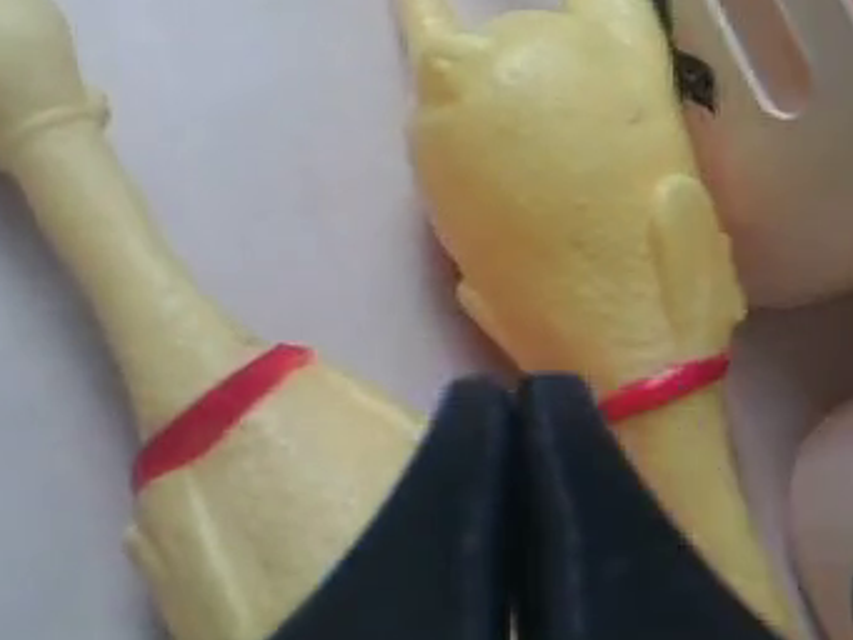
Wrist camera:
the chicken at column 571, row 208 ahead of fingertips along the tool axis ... 209 millimetres.
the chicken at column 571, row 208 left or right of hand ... Right.
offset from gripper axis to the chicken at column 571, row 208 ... Right 19 millimetres, down 65 millimetres.
